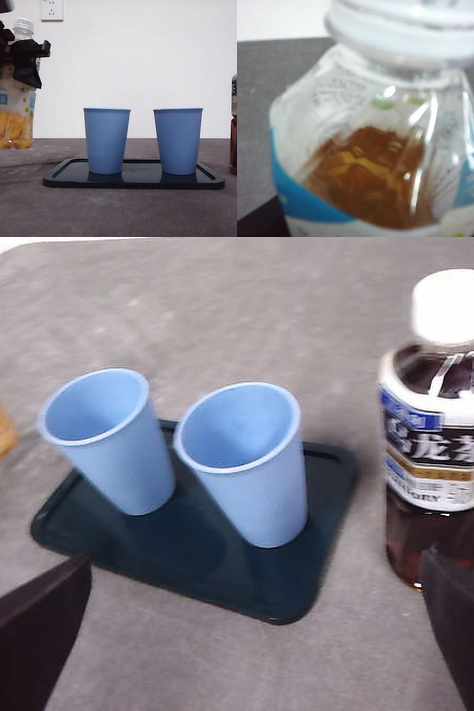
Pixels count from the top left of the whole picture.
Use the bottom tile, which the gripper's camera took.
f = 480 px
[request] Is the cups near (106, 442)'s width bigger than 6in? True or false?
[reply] False
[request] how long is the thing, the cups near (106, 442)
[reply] 4.8in
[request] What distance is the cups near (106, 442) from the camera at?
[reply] 13.5in
